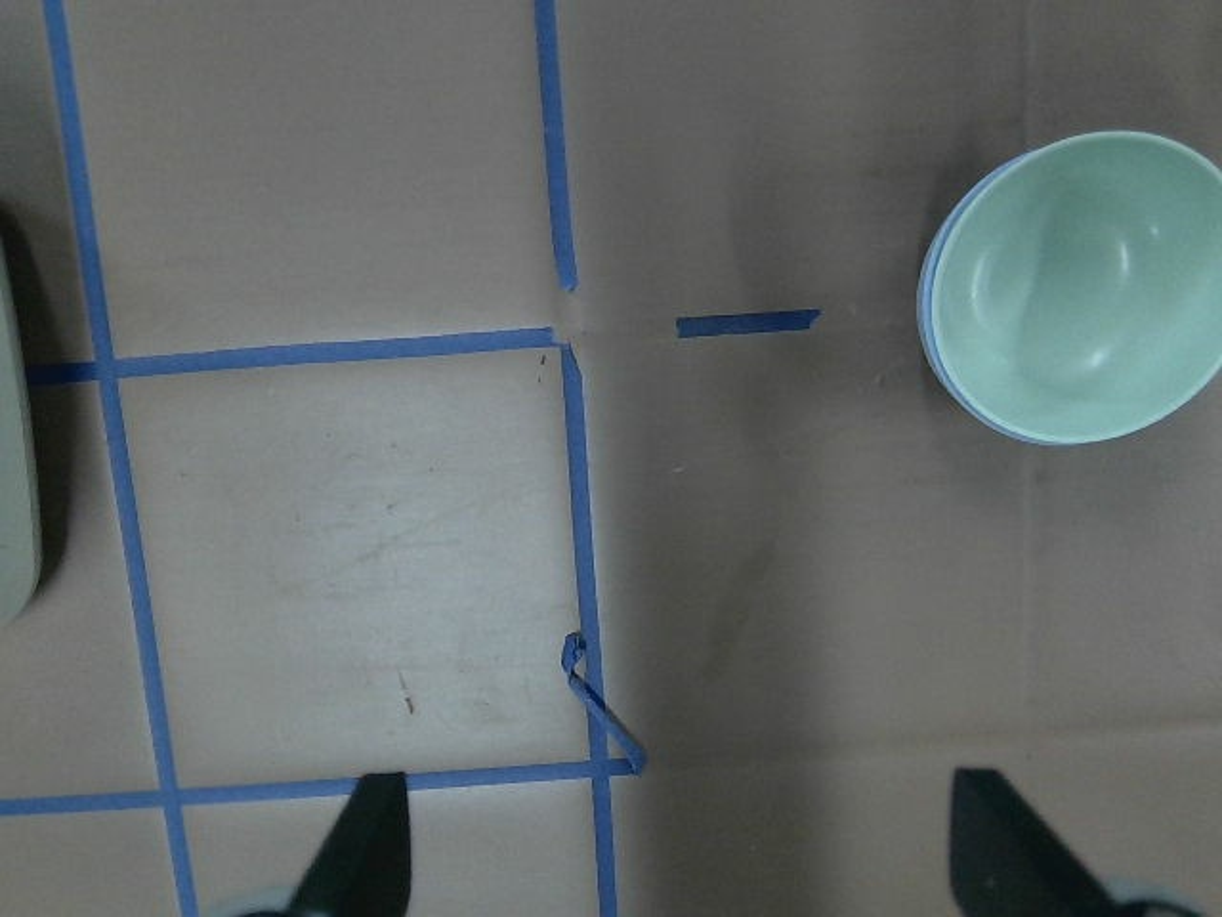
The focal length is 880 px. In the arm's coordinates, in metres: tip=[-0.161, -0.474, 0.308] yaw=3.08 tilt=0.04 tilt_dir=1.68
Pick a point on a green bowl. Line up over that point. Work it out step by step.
Green bowl: pixel (1072, 310)
Spot straight below the gripper: (635, 484)
Offset right in the image ≈ 0.218 m
Offset up in the image ≈ 0.090 m
Image right, in the arm's axes = (cos(yaw), sin(yaw)) = (cos(3.08), sin(3.08)) = (-0.998, 0.062)
Image up, in the arm's axes = (-sin(yaw), cos(yaw)) = (-0.062, -0.998)
Move = offset right * image right + offset up * image up = 0.218 * (-0.998, 0.062) + 0.090 * (-0.062, -0.998) = (-0.223, -0.076) m
New position = tip + move = (-0.161, -0.474) + (-0.223, -0.076) = (-0.384, -0.550) m
Distance to move = sqrt((-0.223)^2 + (-0.076)^2) = 0.236 m
Lined up to begin with (within 0.02 m)? 0.236 >= 0.02, so no
